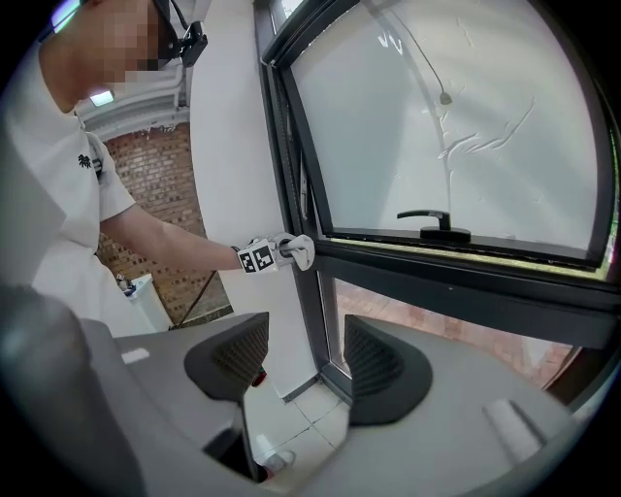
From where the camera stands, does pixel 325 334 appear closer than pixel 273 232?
No

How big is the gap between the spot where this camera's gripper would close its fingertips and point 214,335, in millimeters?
61

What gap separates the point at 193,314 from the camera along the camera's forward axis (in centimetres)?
130.5

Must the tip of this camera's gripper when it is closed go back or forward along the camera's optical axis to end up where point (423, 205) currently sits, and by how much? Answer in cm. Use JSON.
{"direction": "forward", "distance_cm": 17.0}

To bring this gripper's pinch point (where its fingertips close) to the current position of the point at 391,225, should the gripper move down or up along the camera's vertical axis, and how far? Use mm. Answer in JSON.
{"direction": "up", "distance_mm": 103}

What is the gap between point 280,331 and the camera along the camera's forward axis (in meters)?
0.556

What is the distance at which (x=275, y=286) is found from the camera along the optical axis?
0.523 metres

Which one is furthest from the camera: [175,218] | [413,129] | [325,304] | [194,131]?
[175,218]

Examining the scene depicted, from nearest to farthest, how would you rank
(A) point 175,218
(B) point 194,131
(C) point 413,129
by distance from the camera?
(C) point 413,129
(B) point 194,131
(A) point 175,218

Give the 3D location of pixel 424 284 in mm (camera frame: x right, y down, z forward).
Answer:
(204, 71, 210)

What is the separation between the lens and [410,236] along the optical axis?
300 mm

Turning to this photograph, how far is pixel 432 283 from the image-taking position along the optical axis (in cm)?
19.9

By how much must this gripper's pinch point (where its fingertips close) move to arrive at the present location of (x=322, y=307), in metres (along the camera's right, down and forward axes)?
(0.078, 0.239, 0.537)

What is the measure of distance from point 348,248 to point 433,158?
0.279m

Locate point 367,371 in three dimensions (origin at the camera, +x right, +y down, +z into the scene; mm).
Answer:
(40, 85, 75)

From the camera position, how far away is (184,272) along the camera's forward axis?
1.270 metres

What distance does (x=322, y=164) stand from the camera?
1.505 ft

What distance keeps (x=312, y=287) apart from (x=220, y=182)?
0.515 metres

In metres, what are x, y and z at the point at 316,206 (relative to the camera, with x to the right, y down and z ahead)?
(0.032, -0.131, 0.490)

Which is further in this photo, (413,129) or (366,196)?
(366,196)

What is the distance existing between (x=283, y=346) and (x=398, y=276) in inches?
22.89

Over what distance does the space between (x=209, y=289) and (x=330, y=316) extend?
1399mm

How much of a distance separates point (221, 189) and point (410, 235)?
0.530 meters

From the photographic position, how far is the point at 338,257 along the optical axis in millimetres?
367

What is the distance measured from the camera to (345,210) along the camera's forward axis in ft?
1.500

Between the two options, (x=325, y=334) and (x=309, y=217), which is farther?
(x=325, y=334)

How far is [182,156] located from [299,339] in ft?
6.189
